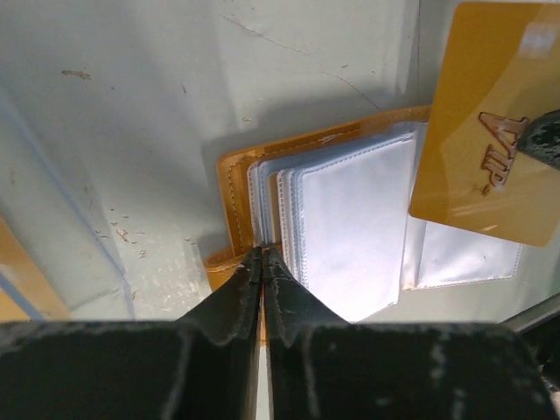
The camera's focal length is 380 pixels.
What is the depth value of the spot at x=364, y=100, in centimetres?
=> Close to 14.8 cm.
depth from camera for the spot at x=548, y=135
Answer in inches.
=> I'd say 5.0 in.
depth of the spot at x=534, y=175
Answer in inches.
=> Estimated at 5.6 in.
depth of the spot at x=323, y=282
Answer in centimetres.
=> The depth is 16.1 cm.
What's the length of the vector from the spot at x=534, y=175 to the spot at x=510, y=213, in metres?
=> Around 0.017 m, point to point.
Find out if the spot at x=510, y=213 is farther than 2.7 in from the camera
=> yep
